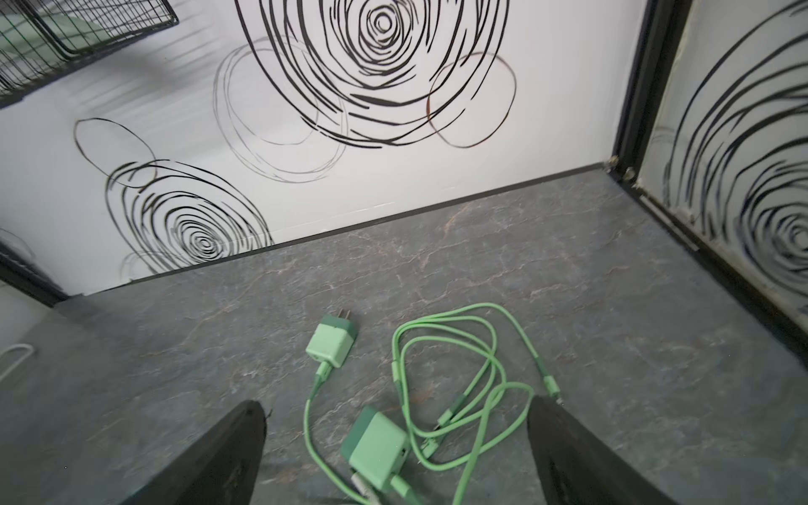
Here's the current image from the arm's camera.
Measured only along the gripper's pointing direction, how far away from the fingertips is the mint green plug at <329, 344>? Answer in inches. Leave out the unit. 6.7
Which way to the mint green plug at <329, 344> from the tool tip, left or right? left
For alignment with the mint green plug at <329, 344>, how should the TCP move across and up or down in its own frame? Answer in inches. left 2.9, down 5.3
